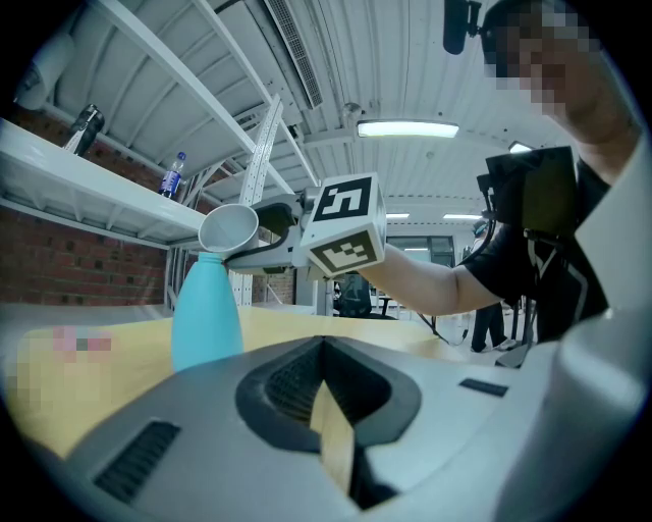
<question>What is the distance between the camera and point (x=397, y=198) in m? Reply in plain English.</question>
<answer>Around 3.32 meters.</answer>
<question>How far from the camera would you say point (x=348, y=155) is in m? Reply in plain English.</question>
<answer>Depth: 2.21 meters.</answer>
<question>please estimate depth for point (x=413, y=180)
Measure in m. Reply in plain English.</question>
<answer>2.69 meters or so.</answer>
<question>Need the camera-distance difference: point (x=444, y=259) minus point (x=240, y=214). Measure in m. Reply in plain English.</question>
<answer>4.07 meters more distance.</answer>
